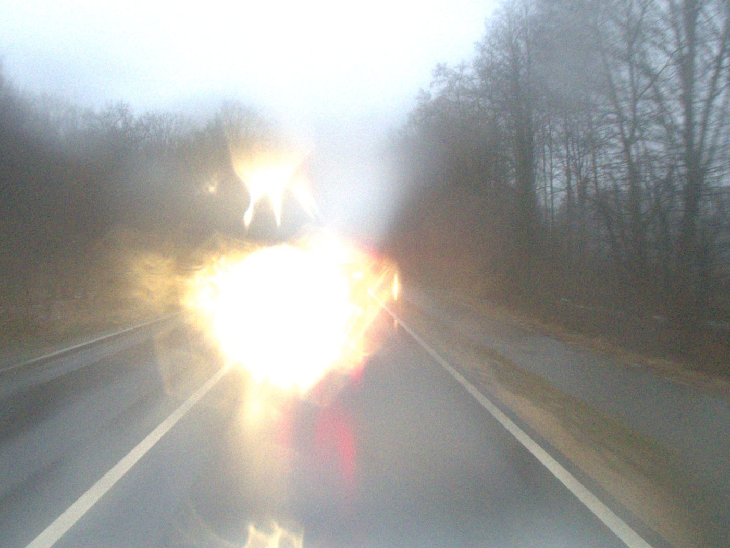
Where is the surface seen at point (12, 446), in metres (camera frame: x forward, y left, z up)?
(7.12, 2.99, -1.39)

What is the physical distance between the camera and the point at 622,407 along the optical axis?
924 cm

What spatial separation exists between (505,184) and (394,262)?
271 inches

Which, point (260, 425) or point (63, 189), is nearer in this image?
point (260, 425)

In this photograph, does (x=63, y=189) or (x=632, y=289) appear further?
(x=63, y=189)

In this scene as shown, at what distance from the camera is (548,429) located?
8257 millimetres

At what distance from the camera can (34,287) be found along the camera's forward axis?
96.6ft

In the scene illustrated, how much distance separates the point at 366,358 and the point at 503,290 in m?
18.5

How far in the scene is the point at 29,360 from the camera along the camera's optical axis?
44.0ft

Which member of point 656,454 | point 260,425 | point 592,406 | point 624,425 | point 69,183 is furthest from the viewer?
point 69,183

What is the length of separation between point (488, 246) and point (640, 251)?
26750mm

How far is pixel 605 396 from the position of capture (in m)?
10.1

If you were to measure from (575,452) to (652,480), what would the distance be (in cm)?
96

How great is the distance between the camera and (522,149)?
37.7 m

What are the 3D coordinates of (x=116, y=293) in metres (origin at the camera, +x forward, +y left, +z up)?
(42.41, 12.53, -0.93)

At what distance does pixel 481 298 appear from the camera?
42248 mm

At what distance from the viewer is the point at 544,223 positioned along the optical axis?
37.6 m

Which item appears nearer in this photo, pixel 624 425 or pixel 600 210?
pixel 624 425

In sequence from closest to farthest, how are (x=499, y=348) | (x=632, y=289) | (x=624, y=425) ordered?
(x=624, y=425) → (x=499, y=348) → (x=632, y=289)

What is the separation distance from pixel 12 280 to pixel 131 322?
292 inches

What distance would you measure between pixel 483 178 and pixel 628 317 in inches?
474

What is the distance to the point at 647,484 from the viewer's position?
244 inches

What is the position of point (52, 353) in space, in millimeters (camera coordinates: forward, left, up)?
(14531, 5411, -1305)
